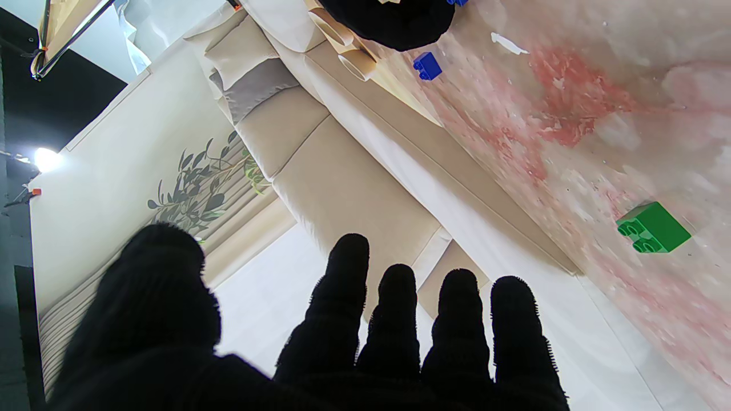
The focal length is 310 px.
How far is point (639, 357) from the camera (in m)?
0.428
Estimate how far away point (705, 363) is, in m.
0.323
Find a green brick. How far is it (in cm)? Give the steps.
Pixel: (652, 228)
Endpoints: (634, 247), (670, 214)
Apparent size = √((670 - 634)² + (247 - 214)²) = 49 px
True size ≈ 3.4 cm
Depth = focal length × true size / apparent size = 310 × 3.4 / 49 = 21.5 cm
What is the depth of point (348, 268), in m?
0.116
